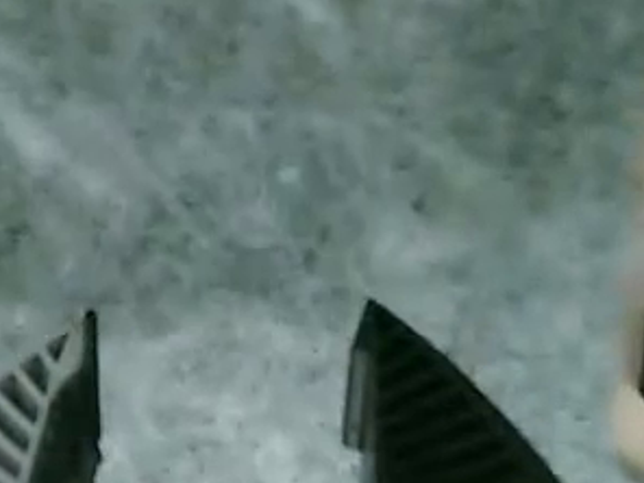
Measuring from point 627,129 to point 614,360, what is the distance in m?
0.04

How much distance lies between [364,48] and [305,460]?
0.06m

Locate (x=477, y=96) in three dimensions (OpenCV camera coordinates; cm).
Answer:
(2.1, -1.9, 13.6)

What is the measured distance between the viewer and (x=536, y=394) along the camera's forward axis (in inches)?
5.98

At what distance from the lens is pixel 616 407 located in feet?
0.50

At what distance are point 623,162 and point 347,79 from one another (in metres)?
0.04

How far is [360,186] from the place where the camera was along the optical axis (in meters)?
0.14

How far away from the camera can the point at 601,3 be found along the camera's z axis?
0.13m

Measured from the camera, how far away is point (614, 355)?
150 mm

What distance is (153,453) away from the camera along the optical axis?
15.2 centimetres

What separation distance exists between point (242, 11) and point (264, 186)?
2.5cm

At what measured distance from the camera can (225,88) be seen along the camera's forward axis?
135 millimetres

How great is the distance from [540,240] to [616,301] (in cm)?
1.4

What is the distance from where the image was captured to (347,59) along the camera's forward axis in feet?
0.44

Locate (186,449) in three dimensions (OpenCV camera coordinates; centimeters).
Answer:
(-2.1, 3.2, 15.2)

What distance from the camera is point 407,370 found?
0.12 meters

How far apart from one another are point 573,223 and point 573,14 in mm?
29

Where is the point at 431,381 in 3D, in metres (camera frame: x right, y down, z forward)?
(0.013, 0.017, 0.120)
